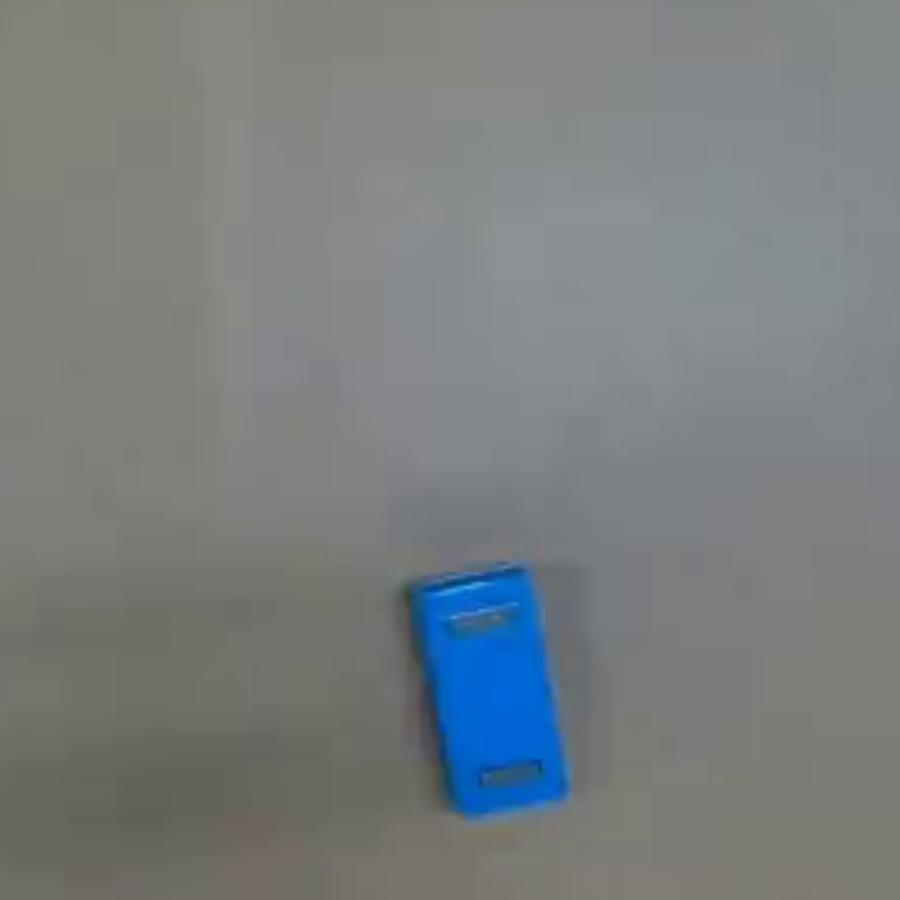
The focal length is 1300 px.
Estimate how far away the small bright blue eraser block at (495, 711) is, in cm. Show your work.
Physical size ≈ 10.9 cm
Edge pixels: (468, 574), (515, 807)
Apparent size = √((515 - 468)² + (807 - 574)²) = 238 px
Depth = focal length · physical size / apparent size = 1300 · 10.9 / 238 = 59.5 cm
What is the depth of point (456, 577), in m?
0.608
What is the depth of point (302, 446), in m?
0.604
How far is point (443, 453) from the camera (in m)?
0.604
